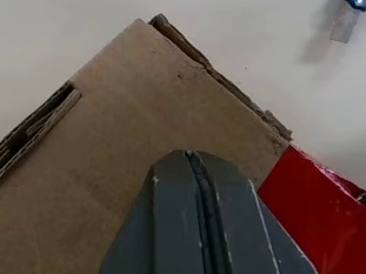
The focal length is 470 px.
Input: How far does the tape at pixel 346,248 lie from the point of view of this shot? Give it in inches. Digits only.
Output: 4.3
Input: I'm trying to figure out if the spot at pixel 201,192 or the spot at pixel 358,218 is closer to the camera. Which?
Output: spot at pixel 201,192
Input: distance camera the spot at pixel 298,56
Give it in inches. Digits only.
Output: 7.0
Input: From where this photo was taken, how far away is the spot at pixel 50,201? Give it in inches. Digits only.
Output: 3.6
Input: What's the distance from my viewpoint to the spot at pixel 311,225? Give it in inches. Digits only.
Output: 4.3
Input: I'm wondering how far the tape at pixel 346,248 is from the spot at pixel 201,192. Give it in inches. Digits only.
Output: 2.0
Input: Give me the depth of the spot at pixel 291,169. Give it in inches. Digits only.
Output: 4.4
